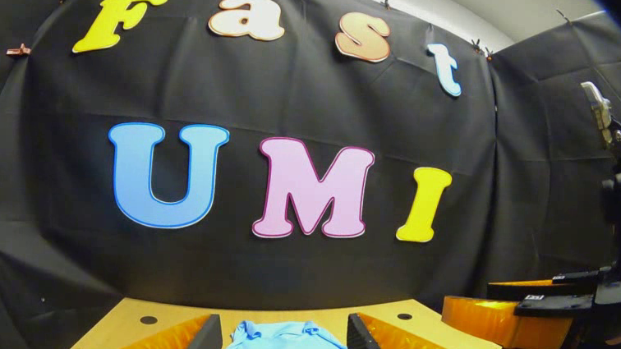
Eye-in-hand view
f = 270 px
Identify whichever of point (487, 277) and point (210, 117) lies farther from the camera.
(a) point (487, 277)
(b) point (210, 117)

(a) point (487, 277)

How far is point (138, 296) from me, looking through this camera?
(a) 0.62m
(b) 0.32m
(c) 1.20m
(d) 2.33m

(a) 0.62m

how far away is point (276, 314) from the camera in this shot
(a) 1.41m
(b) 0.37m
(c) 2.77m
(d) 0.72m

(d) 0.72m

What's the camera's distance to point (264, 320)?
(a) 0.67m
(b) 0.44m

(a) 0.67m

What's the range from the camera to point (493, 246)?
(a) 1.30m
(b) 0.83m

(b) 0.83m

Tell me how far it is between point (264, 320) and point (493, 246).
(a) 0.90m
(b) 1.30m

(a) 0.90m

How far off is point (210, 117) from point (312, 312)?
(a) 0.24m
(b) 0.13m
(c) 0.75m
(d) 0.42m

(c) 0.75m

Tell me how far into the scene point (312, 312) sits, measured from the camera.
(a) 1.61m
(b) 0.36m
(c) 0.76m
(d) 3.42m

(c) 0.76m

